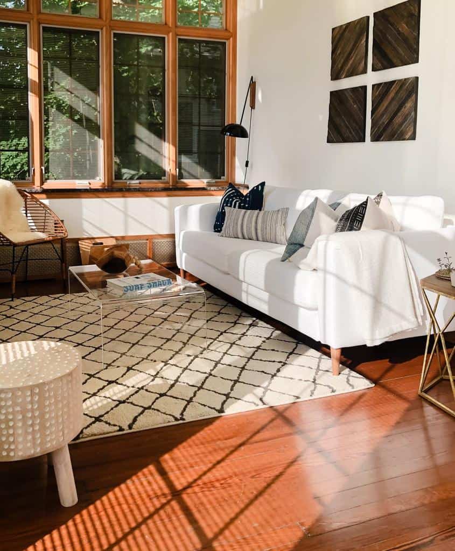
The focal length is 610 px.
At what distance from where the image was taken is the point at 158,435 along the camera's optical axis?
2.57 metres

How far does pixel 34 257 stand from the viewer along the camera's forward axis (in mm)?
5711

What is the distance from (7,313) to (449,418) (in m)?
3.14

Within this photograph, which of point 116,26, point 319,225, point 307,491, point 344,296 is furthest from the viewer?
point 116,26

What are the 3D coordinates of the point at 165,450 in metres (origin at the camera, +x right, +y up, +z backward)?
(-0.25, -0.70, -2.43)

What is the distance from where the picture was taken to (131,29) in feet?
20.3

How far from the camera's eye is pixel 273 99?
231 inches

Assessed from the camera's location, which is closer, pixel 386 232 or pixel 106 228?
pixel 386 232

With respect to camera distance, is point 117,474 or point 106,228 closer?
point 117,474

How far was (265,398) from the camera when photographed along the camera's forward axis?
292 cm

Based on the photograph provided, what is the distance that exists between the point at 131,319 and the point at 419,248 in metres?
2.12

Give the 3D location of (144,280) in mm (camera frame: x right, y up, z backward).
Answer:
(-520, -28, -3793)

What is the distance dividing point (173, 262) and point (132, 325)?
2.31 m

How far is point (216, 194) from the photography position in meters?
6.63

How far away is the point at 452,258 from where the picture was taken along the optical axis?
133 inches

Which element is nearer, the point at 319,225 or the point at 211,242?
the point at 319,225

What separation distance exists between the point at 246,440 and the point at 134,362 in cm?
111

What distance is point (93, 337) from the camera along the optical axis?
3.90 meters

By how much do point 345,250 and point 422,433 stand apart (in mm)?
982

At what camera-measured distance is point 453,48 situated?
375cm

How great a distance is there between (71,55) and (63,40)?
15 centimetres

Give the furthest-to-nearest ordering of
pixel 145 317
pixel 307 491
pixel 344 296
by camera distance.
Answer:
1. pixel 145 317
2. pixel 344 296
3. pixel 307 491

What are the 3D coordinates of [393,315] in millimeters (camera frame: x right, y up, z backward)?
(889, -215, -3264)
